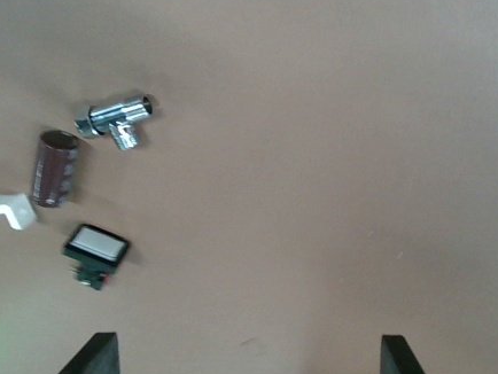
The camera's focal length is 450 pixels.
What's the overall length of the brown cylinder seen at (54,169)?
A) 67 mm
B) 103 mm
A
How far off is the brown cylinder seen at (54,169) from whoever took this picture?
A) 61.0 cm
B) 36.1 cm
B
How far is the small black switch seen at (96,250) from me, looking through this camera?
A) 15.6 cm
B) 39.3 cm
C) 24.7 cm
B
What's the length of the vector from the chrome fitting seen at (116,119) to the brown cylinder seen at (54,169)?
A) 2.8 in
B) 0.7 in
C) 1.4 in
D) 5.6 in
A
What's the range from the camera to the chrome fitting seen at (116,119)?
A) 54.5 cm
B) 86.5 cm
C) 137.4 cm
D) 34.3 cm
D
